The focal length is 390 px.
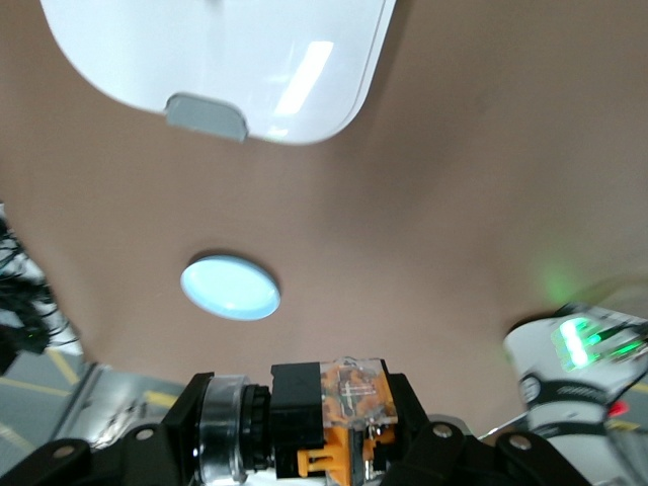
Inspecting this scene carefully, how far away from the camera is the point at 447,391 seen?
0.954m

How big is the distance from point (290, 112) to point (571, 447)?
2.007 ft

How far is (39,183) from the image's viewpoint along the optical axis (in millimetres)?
612

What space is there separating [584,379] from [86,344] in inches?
44.60

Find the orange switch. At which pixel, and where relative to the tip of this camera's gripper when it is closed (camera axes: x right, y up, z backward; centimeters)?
(344, 400), offset (1.7, 0.8, 3.5)

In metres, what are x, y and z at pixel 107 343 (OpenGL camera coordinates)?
(-0.573, -0.260, -1.019)

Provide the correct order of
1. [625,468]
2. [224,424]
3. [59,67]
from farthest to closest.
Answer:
[625,468] → [59,67] → [224,424]

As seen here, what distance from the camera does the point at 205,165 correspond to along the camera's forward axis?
543 millimetres

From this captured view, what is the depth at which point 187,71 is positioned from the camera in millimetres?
291

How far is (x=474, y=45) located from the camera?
39.2 cm

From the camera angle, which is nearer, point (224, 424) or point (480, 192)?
point (224, 424)

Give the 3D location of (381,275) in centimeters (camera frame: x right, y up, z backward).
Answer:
(9.3, -5.3, -66.6)

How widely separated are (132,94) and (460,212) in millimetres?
421

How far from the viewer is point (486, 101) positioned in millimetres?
431

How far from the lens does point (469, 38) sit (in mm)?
388

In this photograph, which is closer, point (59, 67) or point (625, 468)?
point (59, 67)

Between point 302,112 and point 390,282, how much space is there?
0.428 meters

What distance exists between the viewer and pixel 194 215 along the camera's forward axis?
24.30 inches
